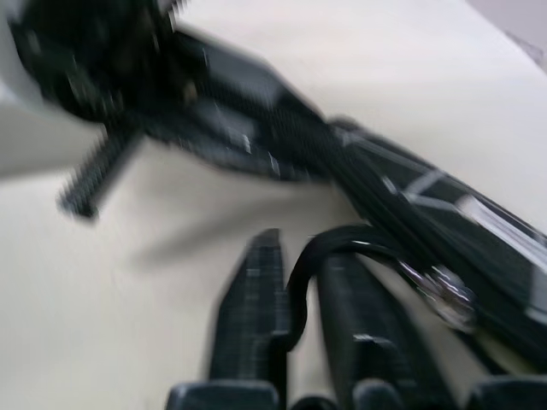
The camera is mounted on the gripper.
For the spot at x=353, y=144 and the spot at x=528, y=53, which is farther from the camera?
The spot at x=528, y=53.
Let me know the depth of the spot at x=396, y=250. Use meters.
0.086 m.
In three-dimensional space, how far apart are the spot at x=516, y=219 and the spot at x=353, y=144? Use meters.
0.053 m.
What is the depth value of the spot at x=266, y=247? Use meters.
0.081 m.
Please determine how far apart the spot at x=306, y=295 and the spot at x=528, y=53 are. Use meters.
0.334 m.
